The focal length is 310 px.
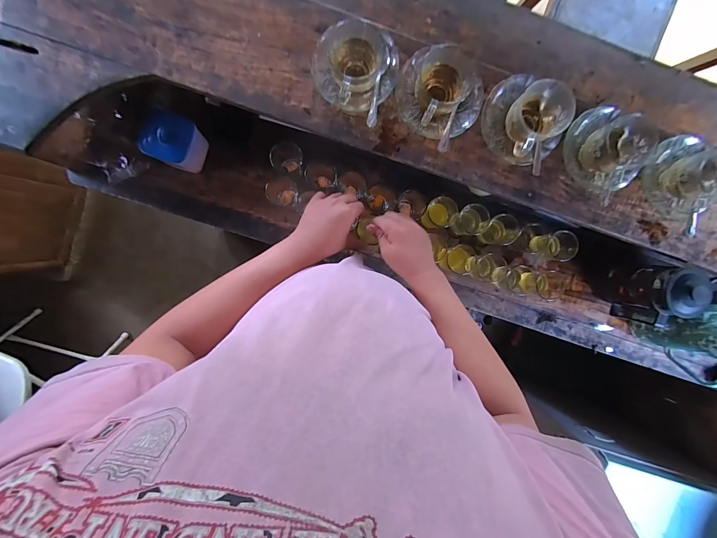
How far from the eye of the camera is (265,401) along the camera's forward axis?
228 mm

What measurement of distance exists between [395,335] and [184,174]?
55.9 cm

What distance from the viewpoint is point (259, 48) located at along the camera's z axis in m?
0.51

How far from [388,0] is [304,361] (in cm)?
75.4

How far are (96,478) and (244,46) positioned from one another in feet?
1.94

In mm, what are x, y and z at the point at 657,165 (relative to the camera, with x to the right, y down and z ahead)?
(501, -173, 515)

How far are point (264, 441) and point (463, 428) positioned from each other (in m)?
0.16

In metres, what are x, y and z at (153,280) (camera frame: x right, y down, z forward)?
(-0.928, 0.054, 1.386)

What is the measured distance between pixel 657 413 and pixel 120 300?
2.20 metres

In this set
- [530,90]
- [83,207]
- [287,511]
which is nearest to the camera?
[287,511]

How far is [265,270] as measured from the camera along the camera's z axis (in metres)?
0.47

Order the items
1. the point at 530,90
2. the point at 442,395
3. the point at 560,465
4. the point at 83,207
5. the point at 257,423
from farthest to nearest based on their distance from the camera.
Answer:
the point at 83,207, the point at 530,90, the point at 560,465, the point at 442,395, the point at 257,423

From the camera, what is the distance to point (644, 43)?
0.76 meters

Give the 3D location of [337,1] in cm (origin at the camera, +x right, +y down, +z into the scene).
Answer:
(-4.4, -56.6, 64.8)

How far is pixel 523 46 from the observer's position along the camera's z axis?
2.134 feet

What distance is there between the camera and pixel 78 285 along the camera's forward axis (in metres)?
1.31

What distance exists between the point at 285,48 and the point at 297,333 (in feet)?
1.57

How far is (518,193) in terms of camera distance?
531 mm

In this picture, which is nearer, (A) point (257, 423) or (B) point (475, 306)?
(A) point (257, 423)

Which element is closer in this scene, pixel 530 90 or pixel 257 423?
pixel 257 423

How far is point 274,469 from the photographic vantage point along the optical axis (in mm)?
193

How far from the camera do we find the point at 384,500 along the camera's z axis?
19.2 cm

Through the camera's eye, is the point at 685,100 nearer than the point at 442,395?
No
